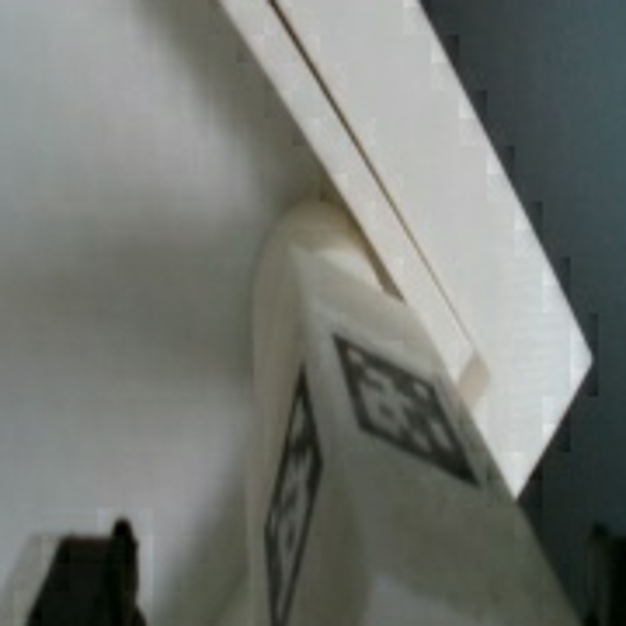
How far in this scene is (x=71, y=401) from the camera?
14.5 centimetres

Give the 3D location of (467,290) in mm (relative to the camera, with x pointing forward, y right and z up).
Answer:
(128, 36, 3)

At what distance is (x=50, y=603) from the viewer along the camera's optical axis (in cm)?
7.4

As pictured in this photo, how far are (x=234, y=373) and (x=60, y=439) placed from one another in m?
0.046

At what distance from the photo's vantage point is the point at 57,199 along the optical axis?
135 mm

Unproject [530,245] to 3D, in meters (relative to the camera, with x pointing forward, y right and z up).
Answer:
(0.128, 0.051, 0.009)

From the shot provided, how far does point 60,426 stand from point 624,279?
0.539 feet

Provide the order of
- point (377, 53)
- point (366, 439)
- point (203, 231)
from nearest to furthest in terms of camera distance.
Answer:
1. point (366, 439)
2. point (377, 53)
3. point (203, 231)

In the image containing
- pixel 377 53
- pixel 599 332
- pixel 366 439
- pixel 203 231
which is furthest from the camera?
pixel 599 332

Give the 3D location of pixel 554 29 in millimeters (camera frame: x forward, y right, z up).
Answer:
(149, 67, 44)

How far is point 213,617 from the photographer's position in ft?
0.542

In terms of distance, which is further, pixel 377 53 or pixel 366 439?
pixel 377 53

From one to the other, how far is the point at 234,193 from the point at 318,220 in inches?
0.90

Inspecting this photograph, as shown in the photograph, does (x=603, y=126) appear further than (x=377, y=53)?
Yes

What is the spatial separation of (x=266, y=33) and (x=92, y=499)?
0.088 meters

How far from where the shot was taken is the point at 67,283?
0.457ft

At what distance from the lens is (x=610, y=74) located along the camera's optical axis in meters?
0.155

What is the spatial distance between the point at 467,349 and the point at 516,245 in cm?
1.8

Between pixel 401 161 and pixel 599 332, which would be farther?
pixel 599 332

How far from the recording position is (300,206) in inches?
5.58

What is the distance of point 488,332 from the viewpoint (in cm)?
13.1

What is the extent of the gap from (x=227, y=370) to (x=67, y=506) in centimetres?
4.7

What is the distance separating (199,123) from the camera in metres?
0.136
